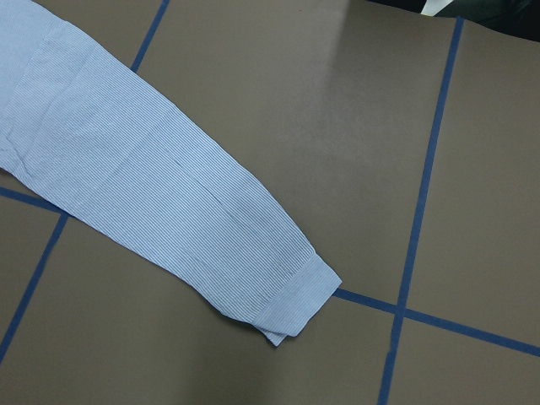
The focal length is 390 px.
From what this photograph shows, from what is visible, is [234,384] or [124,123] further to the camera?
[124,123]

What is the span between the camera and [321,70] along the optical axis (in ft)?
1.699

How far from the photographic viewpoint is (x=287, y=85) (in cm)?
51.2

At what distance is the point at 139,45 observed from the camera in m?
0.530

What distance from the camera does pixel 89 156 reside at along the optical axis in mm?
483

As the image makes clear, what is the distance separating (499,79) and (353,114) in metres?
0.203

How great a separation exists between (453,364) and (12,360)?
472 millimetres

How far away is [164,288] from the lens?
43.8cm

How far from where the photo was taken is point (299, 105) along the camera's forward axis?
503 millimetres

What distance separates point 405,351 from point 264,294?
0.536 ft

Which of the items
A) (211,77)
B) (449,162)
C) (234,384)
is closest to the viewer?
(234,384)

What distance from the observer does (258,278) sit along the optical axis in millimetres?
441

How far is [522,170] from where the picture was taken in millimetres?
477

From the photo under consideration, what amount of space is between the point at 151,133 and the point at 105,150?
0.059m

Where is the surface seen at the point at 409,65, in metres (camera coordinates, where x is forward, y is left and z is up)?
(0.520, -0.185, 0.181)

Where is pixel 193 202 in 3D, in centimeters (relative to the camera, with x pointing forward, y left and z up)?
(46.7, 9.3, -0.1)

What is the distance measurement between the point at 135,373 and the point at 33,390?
0.108m

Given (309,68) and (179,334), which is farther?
(309,68)

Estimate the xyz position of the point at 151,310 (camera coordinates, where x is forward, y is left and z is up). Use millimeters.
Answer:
(431, 132, -120)

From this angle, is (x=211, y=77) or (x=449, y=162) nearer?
(x=449, y=162)

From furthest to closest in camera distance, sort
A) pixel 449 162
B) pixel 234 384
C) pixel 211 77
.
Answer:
pixel 211 77, pixel 449 162, pixel 234 384

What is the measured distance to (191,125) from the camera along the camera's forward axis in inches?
19.49

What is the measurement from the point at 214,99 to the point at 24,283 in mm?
312
